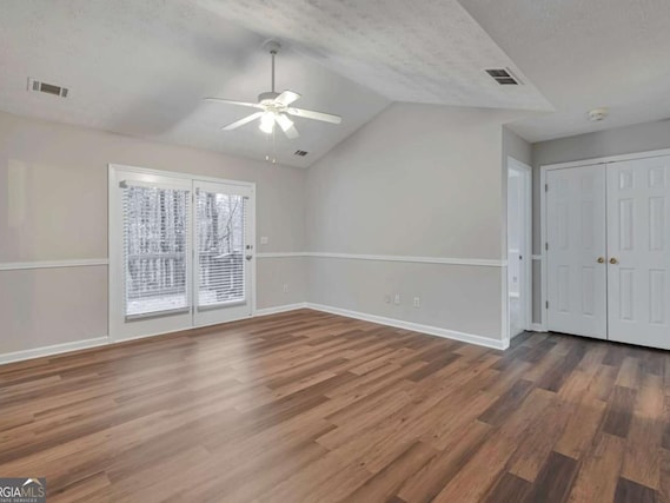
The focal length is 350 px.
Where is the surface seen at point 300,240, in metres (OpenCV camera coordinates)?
(-0.61, -0.19, 6.28)

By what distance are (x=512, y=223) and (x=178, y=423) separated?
5617 millimetres

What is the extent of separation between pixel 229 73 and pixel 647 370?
16.3 ft

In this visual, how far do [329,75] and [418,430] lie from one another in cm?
357

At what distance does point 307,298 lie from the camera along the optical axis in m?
6.31

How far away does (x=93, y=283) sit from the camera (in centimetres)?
417

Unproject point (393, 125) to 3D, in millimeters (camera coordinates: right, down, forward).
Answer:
(829, -1761, 4840)

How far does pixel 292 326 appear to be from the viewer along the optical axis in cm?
494

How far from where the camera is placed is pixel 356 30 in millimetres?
2640

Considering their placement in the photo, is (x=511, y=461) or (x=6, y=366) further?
(x=6, y=366)

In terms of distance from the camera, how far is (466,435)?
218 centimetres

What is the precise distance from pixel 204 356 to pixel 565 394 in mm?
3412

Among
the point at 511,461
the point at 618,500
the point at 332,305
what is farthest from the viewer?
the point at 332,305

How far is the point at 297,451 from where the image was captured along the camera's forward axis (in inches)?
80.6

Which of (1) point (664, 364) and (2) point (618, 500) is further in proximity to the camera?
(1) point (664, 364)

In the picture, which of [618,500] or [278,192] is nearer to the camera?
[618,500]

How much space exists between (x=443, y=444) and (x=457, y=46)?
269 cm

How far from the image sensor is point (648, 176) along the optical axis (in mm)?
3696

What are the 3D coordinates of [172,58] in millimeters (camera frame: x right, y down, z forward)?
(-1499, -1787, 3280)

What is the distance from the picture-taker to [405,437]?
2167mm

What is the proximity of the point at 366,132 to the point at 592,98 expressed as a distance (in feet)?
9.38

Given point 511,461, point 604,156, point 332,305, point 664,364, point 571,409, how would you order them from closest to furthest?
1. point 511,461
2. point 571,409
3. point 664,364
4. point 604,156
5. point 332,305

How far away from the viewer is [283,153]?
5585 millimetres
